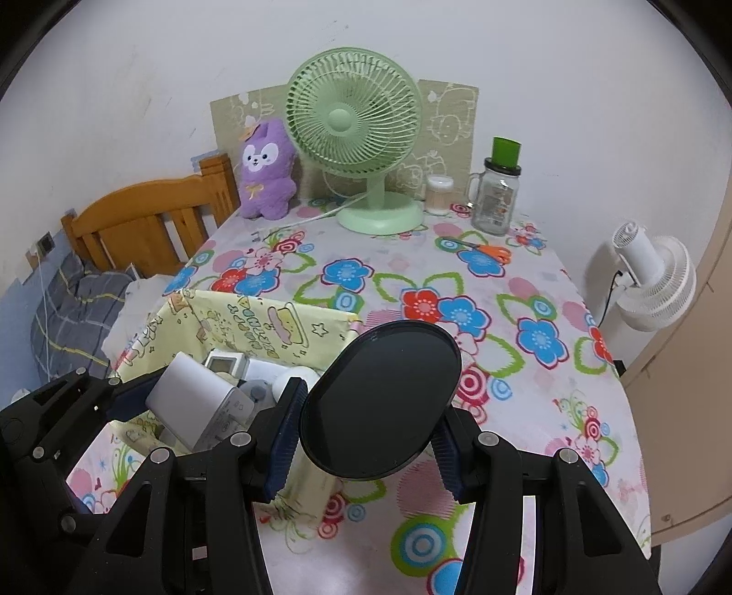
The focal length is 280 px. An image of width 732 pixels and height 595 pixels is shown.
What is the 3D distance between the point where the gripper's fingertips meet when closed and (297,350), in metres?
0.14

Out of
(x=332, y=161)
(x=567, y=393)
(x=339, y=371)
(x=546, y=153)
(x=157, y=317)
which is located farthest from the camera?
(x=546, y=153)

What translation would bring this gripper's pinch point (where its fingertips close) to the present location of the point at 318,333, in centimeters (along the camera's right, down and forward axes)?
(-3.9, -2.0, 10.4)

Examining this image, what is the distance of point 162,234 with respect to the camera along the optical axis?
703mm

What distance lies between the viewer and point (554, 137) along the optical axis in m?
0.44

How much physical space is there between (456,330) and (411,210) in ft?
0.96

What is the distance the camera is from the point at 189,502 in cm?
6.1

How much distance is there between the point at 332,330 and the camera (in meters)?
0.23

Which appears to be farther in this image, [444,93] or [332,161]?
[444,93]

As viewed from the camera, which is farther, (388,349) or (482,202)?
(482,202)

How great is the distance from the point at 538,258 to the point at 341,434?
19.91 inches

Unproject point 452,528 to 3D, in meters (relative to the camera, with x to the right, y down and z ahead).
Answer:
(0.075, 0.181, 0.177)

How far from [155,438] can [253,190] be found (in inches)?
19.56

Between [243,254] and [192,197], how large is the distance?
0.34 m

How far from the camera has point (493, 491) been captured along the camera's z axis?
55mm

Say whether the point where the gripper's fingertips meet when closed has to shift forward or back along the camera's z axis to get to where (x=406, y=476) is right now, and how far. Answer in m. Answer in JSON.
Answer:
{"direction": "forward", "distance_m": 0.087}

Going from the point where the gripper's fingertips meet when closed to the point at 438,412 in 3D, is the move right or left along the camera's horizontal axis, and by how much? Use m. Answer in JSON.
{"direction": "right", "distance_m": 0.025}

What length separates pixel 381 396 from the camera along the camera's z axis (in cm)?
10.5

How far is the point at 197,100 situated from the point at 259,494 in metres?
0.78

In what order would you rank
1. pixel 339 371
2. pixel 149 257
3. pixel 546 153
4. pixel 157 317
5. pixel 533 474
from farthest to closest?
pixel 149 257, pixel 546 153, pixel 157 317, pixel 339 371, pixel 533 474

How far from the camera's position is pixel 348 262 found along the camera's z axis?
0.44 m

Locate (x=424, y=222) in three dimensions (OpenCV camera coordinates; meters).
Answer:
(0.121, -0.179, 0.531)

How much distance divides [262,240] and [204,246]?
5.40 inches

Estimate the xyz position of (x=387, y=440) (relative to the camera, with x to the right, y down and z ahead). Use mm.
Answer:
(8, 43, 89)

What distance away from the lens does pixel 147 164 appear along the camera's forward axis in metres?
0.55

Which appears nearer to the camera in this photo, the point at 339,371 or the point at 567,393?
the point at 339,371

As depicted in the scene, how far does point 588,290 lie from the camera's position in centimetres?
71.3
